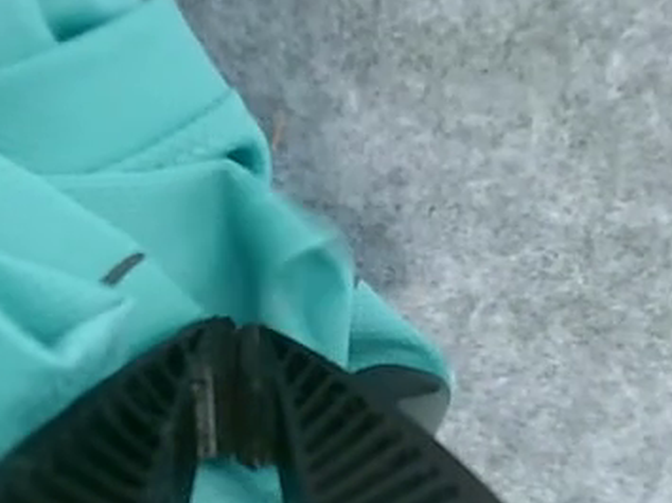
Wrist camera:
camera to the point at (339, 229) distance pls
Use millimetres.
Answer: 158 millimetres
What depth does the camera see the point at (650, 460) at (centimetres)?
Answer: 16.8 centimetres
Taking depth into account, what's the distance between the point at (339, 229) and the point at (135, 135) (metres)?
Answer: 0.050 metres
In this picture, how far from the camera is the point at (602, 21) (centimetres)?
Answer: 15.4 centimetres
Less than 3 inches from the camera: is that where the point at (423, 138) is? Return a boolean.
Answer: False
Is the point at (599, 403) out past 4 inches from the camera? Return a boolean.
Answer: True
